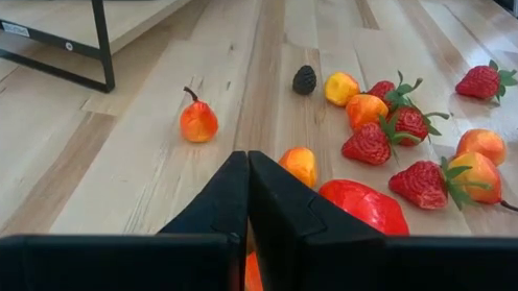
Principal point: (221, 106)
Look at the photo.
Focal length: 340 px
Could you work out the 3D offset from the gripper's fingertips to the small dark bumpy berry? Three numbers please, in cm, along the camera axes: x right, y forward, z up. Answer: (7.2, 21.6, 4.8)
